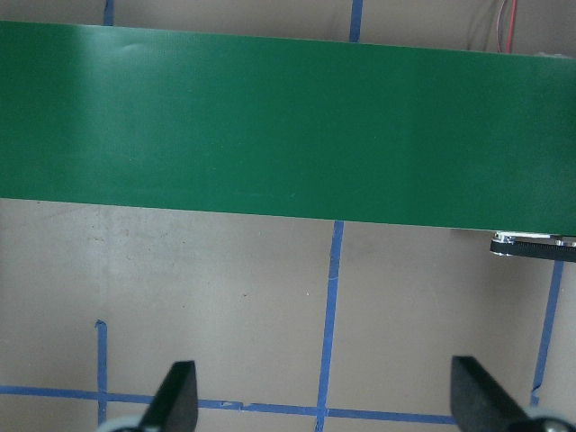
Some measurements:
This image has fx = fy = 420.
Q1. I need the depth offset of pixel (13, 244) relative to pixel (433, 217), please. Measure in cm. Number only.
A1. 7.8

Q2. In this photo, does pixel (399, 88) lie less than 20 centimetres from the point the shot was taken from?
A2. No.

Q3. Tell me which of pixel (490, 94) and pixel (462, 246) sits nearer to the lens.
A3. pixel (490, 94)

